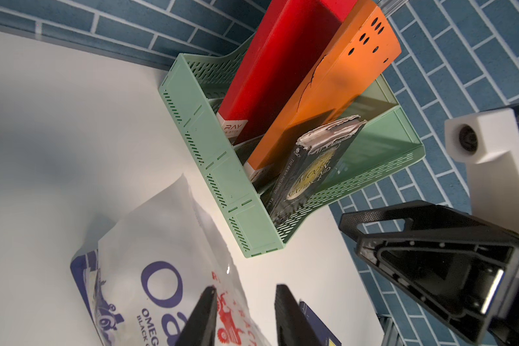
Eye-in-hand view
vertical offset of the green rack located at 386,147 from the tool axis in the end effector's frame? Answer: down by 3 inches
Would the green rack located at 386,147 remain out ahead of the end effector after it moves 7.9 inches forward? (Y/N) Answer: Y
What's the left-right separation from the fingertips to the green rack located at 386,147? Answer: right by 11 inches
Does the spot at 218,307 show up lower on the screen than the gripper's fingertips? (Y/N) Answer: Y
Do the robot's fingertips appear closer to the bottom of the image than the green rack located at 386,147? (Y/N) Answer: Y
